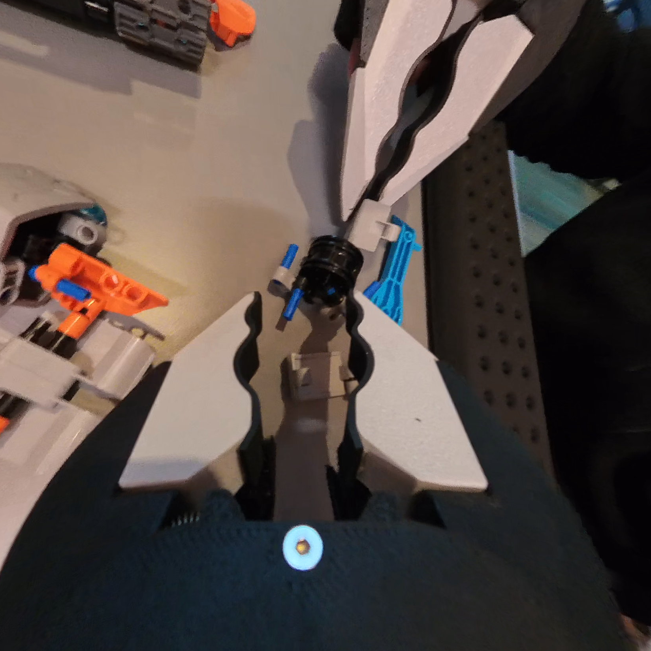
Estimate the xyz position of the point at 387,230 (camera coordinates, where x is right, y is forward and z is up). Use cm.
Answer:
(3.0, 16.3, 4.8)

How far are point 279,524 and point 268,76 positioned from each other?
0.240 meters

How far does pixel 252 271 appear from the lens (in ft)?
0.541

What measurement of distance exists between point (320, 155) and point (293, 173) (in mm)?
28

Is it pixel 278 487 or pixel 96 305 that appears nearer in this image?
pixel 96 305

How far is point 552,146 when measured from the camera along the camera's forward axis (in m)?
0.346

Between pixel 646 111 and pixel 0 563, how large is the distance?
0.503 meters

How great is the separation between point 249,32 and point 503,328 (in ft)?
0.818

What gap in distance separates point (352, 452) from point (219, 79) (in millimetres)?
210

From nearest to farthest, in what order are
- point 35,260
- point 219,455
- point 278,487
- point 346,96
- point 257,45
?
point 219,455 < point 35,260 < point 278,487 < point 257,45 < point 346,96

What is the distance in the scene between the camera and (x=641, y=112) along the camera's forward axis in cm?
29.6

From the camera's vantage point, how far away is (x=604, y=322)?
0.912 feet

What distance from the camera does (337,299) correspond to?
167mm

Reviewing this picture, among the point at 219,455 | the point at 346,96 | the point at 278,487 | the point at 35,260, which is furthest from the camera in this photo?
the point at 346,96

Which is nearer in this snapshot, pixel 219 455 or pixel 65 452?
pixel 219 455

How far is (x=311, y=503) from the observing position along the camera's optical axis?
0.156m

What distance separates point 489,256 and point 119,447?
25.3 centimetres

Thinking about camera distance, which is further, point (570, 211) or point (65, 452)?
point (570, 211)

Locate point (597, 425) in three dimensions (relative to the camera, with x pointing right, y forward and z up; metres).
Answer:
(0.216, 0.269, -0.080)

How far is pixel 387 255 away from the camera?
0.719 feet

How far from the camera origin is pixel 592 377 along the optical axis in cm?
27.6

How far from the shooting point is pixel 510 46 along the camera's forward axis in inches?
5.51

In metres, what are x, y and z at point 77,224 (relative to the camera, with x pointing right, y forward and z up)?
(-0.089, 0.108, 0.036)
